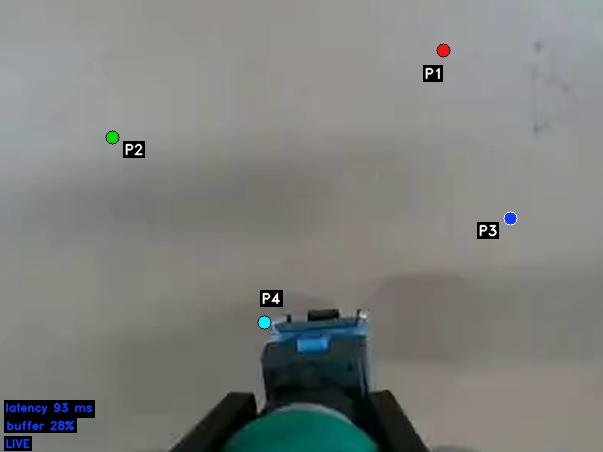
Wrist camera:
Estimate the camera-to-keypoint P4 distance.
0.246 metres

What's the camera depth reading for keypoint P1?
0.212 metres

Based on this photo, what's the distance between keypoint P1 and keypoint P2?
0.131 metres

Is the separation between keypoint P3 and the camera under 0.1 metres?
No

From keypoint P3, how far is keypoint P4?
0.105 metres

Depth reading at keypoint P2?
0.238 metres

